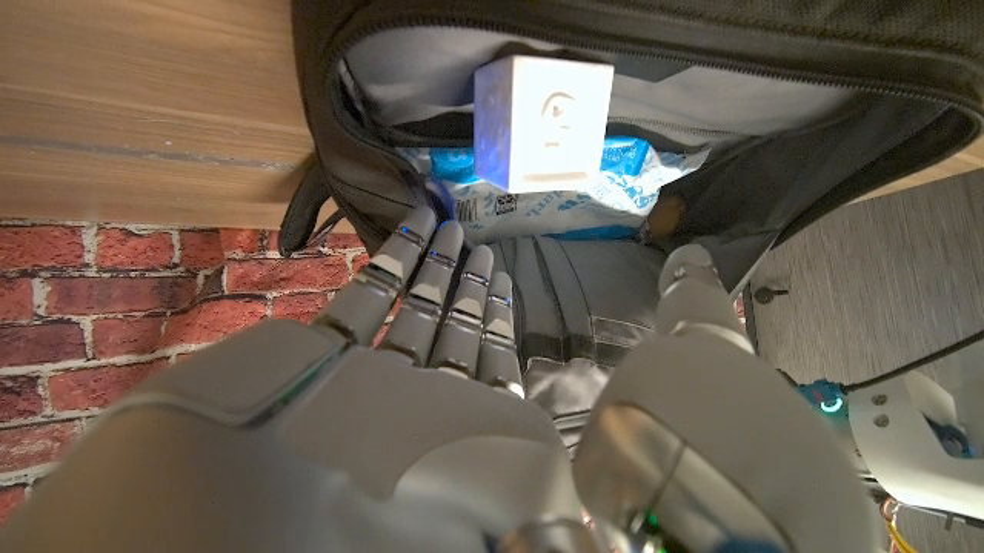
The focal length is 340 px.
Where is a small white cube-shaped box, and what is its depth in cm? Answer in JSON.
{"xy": [541, 94], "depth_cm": 16.2}
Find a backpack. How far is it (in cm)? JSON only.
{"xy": [838, 117], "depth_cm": 19.9}
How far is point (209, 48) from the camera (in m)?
0.23
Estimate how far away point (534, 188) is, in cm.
17.9
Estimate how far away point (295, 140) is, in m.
0.34
